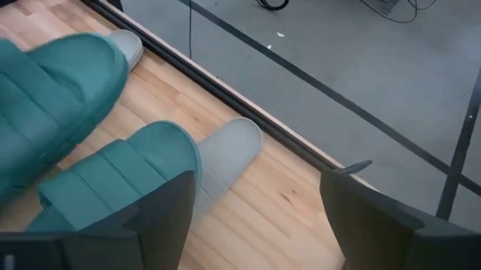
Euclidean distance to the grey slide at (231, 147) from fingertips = 314 millimeters
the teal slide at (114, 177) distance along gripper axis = 79 millimeters
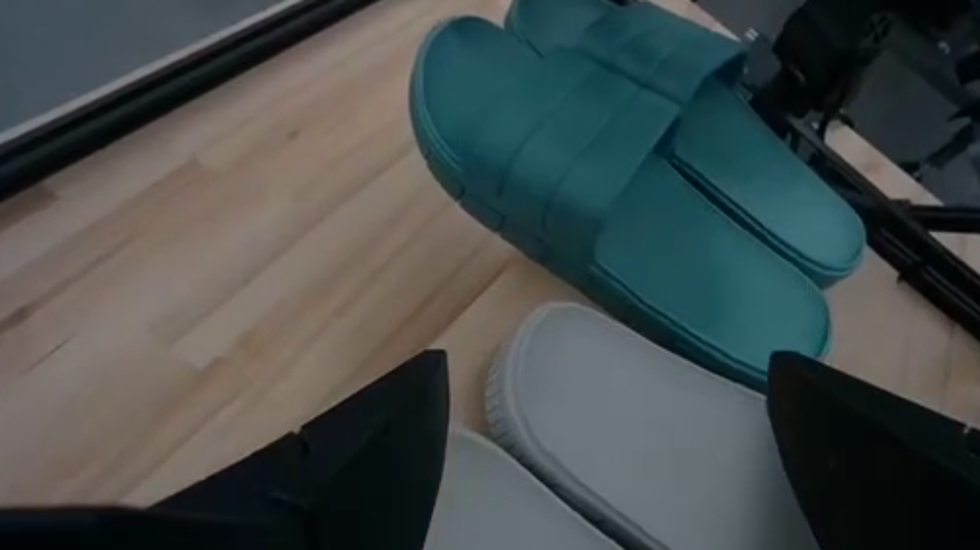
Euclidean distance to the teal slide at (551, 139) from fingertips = 200 millimeters
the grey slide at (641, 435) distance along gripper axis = 134 millimeters
